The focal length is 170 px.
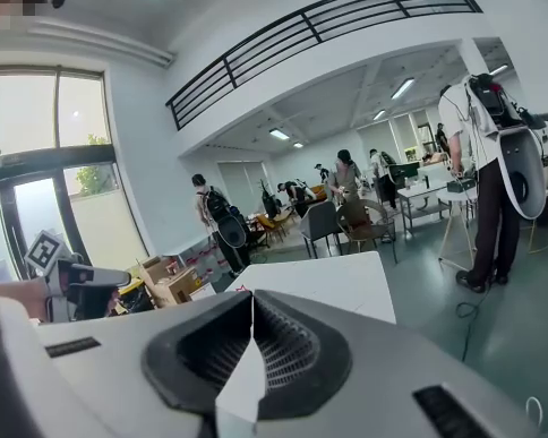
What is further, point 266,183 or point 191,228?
point 266,183

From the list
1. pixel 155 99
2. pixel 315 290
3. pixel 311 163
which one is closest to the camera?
pixel 315 290

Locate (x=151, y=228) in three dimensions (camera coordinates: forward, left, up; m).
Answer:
(2.336, 1.948, -0.164)

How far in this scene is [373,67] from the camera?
199.8 cm

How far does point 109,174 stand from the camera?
2070 mm

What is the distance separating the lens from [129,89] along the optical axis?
2101 mm

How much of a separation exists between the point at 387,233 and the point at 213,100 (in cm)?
341.2

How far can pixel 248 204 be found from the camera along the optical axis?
5.205m

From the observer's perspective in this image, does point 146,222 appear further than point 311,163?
No

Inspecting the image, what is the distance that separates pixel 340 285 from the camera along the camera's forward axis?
0.603m

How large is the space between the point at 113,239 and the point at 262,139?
4317mm

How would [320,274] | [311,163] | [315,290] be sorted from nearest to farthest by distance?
[315,290], [320,274], [311,163]

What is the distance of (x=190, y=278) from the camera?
2007mm

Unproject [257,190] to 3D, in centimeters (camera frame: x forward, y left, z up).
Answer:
(570.7, 55.0, 95.9)

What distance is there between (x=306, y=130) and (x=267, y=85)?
3.246m

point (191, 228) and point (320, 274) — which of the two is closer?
point (320, 274)

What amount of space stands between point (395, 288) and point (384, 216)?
72.1cm

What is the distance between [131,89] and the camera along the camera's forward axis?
214.4 centimetres

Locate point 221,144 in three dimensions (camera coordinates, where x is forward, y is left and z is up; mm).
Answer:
(4055, 1342, 1936)

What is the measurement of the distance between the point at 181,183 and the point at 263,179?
3.261 m

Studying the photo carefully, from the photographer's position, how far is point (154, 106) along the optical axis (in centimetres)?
260.7

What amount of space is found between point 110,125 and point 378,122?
22.676ft

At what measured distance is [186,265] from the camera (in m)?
2.243
